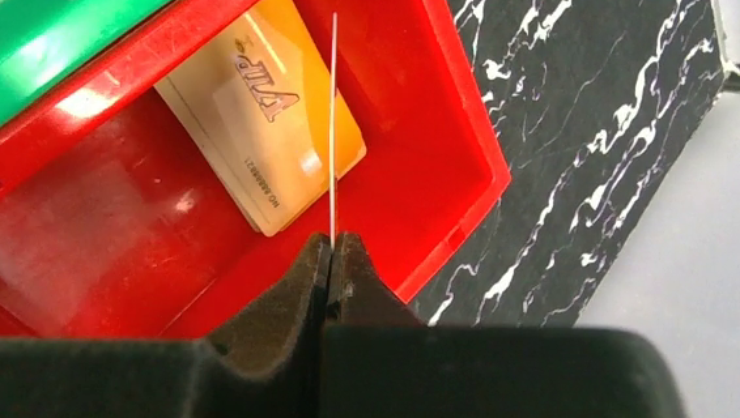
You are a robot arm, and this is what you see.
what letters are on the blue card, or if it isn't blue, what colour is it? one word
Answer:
gold
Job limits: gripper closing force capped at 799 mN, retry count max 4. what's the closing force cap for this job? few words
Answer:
799 mN
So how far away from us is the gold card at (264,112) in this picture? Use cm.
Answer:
20.7 centimetres
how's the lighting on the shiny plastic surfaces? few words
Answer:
bright, with some glare spots
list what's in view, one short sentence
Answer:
A gold VIP card in a red bin, a shiny green object, a black and white marbled surface, and dark gripper jaws with a thin pale strip.
